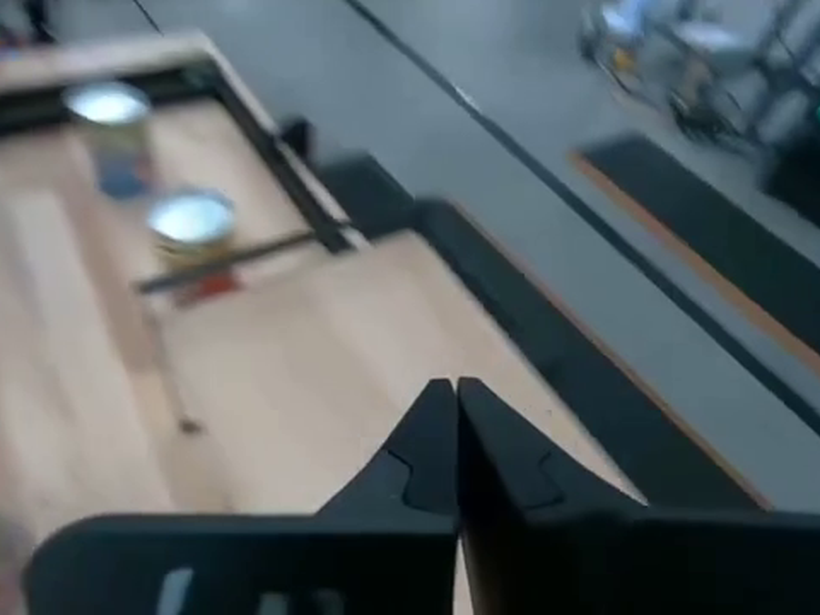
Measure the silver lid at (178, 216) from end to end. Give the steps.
Real size ≈ 6.9 cm
Endpoints: (149, 216), (233, 216)
Size in the image = 233 − 149 = 84 px
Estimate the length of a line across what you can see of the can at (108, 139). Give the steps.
Real size ≈ 6.3 cm
Endpoints: (88, 148), (147, 125)
Size in the image = √((147 − 88)² + (148 − 125)²) = 63 px
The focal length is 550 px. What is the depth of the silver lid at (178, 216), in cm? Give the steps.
Distance from the camera = focal length × real size ÷ size in the image = 550 × 6.9 ÷ 84 = 45.2 cm
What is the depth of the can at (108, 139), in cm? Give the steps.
Distance from the camera = focal length × real size ÷ size in the image = 550 × 6.3 ÷ 63 = 55.0 cm
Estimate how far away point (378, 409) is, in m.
0.491
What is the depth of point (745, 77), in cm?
286.8
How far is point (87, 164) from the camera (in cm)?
63.7
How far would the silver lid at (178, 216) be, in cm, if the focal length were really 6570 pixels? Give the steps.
Distance from the camera = focal length × real size ÷ size in the image = 6570 × 6.9 ÷ 84 = 539.7 cm
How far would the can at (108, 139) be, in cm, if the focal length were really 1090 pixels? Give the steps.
Distance from the camera = focal length × real size ÷ size in the image = 1090 × 6.3 ÷ 63 = 109.0 cm
